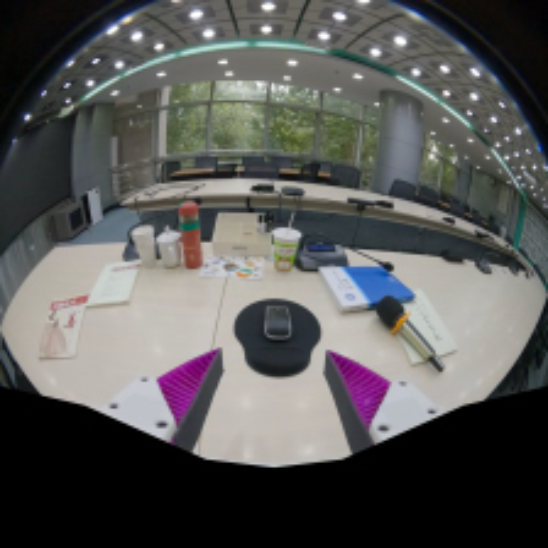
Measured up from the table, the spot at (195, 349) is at 0.000 metres.
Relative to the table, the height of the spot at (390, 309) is 0.058 metres.
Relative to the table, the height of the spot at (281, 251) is 0.084 metres.
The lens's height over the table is 0.388 metres.
